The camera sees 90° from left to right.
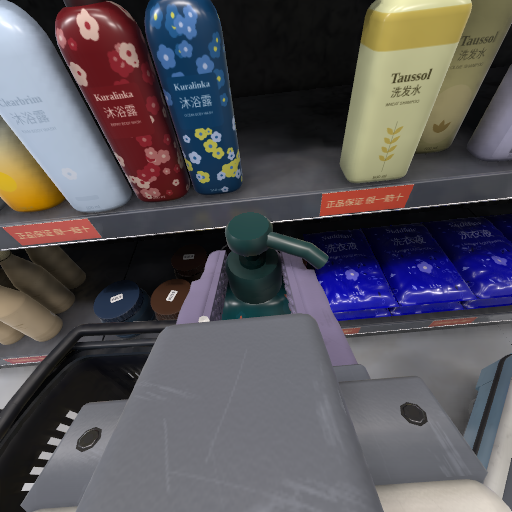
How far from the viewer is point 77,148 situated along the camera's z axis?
282 mm

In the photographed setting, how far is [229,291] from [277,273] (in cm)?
3.7

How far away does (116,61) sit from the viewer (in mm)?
230

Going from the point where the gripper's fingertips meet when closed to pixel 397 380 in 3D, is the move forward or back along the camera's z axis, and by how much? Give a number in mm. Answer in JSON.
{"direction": "back", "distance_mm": 110}

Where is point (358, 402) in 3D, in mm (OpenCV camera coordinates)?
(22, 31, 55)

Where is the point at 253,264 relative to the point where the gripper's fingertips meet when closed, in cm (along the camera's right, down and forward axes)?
(0.0, 0.3, -2.6)

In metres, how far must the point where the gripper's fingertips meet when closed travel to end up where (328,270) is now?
0.519

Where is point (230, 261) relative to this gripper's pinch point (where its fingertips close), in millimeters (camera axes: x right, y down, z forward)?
(-14, 1, -19)

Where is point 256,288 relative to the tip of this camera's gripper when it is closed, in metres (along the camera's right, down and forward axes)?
(0.002, 0.017, -0.026)

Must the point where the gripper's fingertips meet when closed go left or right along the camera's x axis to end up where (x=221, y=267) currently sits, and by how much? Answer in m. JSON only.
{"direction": "left", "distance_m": 0.018}

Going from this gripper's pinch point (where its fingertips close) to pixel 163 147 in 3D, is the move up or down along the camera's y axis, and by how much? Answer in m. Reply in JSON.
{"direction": "up", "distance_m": 0.128}

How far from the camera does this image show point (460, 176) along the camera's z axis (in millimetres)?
332

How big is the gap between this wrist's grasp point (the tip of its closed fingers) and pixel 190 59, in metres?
0.203

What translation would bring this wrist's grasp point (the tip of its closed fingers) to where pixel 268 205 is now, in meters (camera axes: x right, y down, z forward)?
(0.018, -0.071, 0.177)

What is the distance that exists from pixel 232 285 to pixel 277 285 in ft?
0.089

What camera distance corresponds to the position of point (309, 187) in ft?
1.129

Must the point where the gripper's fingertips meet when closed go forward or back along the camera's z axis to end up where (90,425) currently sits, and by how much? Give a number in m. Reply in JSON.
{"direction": "back", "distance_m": 0.113}

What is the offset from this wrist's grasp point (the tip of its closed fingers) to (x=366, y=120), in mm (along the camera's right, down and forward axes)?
(122, -150, 108)

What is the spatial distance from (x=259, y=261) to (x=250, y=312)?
3.4 cm

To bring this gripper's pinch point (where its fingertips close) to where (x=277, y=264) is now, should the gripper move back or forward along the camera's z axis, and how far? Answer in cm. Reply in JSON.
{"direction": "back", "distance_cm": 2.3}
